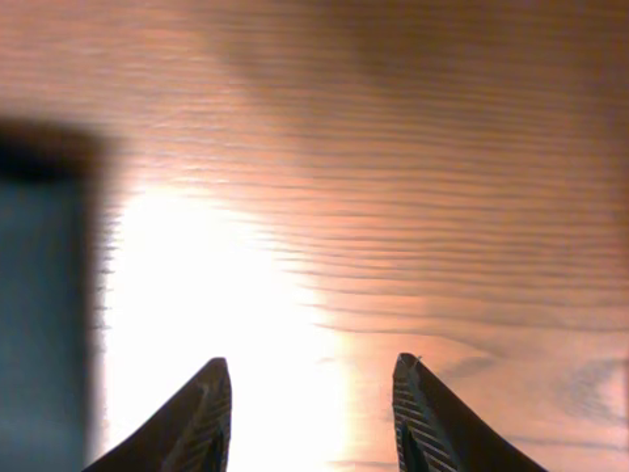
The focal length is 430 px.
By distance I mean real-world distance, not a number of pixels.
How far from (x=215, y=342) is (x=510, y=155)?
0.524ft

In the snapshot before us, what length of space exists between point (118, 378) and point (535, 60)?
0.235 meters

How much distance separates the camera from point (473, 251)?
0.201 meters

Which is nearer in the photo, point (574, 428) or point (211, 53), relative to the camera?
point (211, 53)

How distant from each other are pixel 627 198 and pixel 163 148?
0.702 feet

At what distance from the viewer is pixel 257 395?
0.209 meters

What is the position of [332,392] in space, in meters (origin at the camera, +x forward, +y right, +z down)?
(0.214, 0.009, 0.079)

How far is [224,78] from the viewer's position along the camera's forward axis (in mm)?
169

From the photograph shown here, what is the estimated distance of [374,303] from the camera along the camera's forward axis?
0.665ft

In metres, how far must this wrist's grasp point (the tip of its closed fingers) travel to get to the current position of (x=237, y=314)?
0.107

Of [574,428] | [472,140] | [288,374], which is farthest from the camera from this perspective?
[574,428]

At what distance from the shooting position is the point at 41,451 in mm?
205

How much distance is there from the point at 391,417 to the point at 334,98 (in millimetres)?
161

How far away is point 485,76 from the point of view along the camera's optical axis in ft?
0.591

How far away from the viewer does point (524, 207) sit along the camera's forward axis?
0.650ft

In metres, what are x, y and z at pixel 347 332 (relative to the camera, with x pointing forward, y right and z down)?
(0.205, 0.016, 0.046)

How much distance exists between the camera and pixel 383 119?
180 mm

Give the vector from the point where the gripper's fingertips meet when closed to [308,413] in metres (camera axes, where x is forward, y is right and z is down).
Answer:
(0.121, -0.002, 0.056)

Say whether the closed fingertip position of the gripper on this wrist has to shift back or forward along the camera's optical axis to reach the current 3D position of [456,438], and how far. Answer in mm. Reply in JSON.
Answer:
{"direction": "back", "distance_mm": 34}

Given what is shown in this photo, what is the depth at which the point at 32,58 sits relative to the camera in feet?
0.522

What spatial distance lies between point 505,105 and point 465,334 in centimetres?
11.0

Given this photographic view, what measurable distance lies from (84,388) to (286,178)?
0.137 m

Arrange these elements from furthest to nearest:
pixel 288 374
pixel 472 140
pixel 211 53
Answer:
pixel 288 374 > pixel 472 140 > pixel 211 53

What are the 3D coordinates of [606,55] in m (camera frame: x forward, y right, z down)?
(0.183, 0.126, -0.078)

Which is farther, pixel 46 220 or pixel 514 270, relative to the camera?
pixel 514 270

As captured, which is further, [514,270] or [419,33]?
[514,270]

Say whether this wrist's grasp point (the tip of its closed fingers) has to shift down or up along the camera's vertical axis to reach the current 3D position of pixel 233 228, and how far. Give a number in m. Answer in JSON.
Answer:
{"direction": "up", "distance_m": 0.038}
